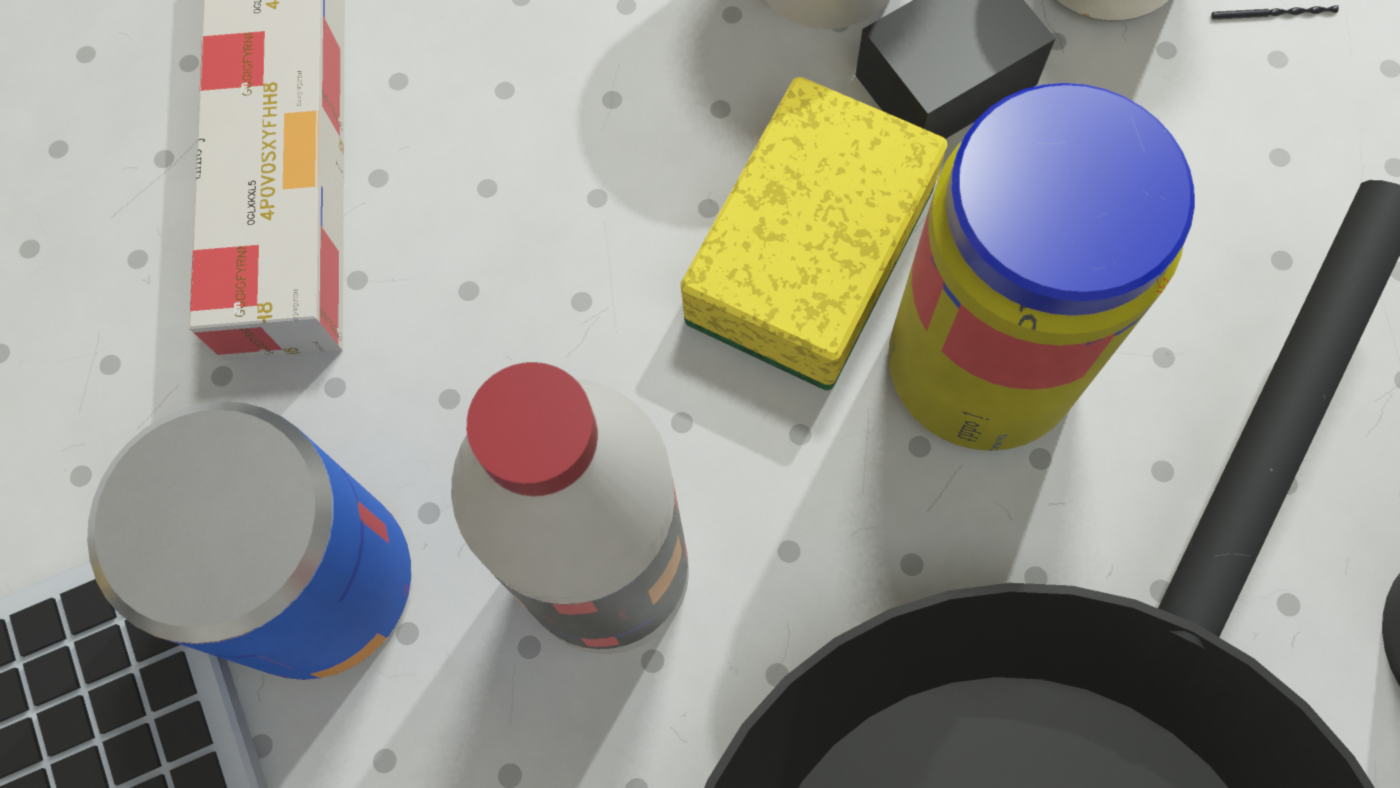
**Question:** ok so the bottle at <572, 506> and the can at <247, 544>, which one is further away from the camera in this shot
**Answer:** The can.

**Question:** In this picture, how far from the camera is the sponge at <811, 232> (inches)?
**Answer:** Looks like 19.7 inches.

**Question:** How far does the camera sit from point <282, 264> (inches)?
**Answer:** It's 19.9 inches away.

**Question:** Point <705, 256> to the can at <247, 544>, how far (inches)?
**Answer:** Roughly 7.7 inches.

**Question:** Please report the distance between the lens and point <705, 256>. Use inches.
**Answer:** Maybe 19.6 inches.

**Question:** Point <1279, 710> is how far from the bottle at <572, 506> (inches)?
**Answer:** Roughly 10.1 inches in a straight line.

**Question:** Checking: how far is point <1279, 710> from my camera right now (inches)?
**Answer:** 17.4 inches or so.

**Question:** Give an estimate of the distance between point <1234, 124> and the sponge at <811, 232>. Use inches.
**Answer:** roughly 7.6 inches

